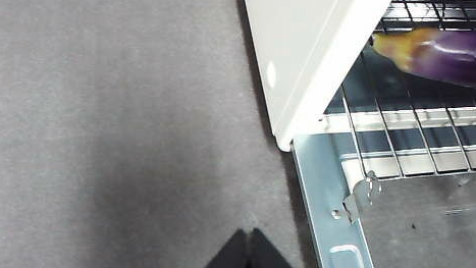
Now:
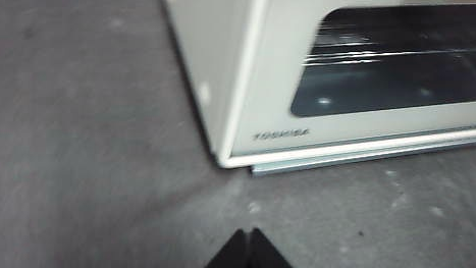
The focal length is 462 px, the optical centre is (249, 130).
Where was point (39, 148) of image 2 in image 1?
[104, 113]
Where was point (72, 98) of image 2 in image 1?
[136, 60]
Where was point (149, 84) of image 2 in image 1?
[212, 48]
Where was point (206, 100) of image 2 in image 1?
[271, 82]
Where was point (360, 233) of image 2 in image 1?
[412, 226]
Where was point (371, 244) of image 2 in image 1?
[424, 240]
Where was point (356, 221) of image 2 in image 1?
[411, 215]
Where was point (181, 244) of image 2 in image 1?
[236, 224]
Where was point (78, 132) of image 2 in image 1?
[142, 99]
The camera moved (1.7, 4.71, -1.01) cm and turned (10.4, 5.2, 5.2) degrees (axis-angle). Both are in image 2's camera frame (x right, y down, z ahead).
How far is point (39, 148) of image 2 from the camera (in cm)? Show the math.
In image 1: (104, 113)
Lens distortion: small
With the camera's turn undone = (104, 113) rotated by (-10.4, -5.2, -5.2) degrees = (57, 214)
Disparity in y = 214 - 148 = 66 px
Pixels from centre = 214 - 130 = 84 px
Depth = (focal length * move down - pixels from centre * move ahead) / disparity = (462 * 4.71 - 84 * (-1.01)) / 66 = (2176.02 - (-84.84)) / 66 = 2260.86 / 66 = 34.3 cm
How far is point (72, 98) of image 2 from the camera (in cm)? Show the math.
In image 1: (136, 60)
Lens distortion: small
With the camera's turn undone = (136, 60) rotated by (-10.4, -5.2, -5.2) degrees = (89, 156)
Disparity in y = 156 - 98 = 58 px
Pixels from centre = 156 - 130 = 26 px
Depth = (focal length * move down - pixels from centre * move ahead) / disparity = (462 * 4.71 - 26 * (-1.01)) / 58 = (2176.02 - (-26.26)) / 58 = 2202.28 / 58 = 38.0 cm
